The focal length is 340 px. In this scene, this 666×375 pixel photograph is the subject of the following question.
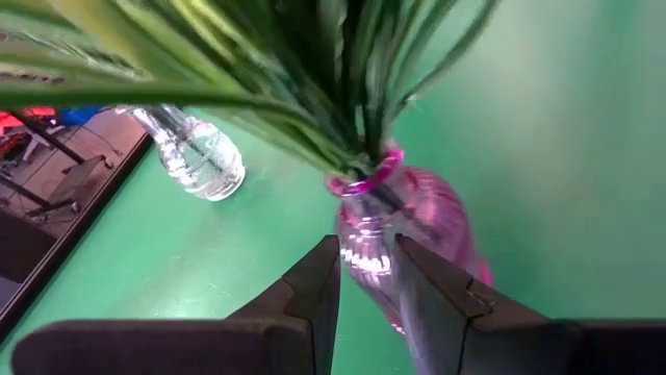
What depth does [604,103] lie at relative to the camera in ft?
0.807

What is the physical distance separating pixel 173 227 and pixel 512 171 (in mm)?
359

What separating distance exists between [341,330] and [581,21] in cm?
35.2

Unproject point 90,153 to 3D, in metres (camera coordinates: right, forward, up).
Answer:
(-2.476, 3.357, 0.373)

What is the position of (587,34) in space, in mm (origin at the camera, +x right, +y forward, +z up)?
(226, 300, 140)

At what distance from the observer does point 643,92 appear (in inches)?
9.40

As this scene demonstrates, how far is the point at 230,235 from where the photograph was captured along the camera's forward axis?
33.8 cm

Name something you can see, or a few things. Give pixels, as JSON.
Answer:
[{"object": "pink vase", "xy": [416, 229]}, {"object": "clear vase", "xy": [198, 156]}]

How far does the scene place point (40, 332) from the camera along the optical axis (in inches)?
1.36

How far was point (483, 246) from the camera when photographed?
21.7cm

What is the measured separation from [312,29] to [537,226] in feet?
0.643

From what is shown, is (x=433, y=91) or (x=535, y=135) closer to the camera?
(x=535, y=135)

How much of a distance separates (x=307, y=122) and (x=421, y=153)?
222mm

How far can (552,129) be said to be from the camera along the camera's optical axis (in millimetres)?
251

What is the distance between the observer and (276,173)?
37.2cm

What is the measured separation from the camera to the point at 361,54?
0.085m

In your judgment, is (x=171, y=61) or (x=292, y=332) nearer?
(x=292, y=332)

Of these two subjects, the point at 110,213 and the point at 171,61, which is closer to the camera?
the point at 171,61
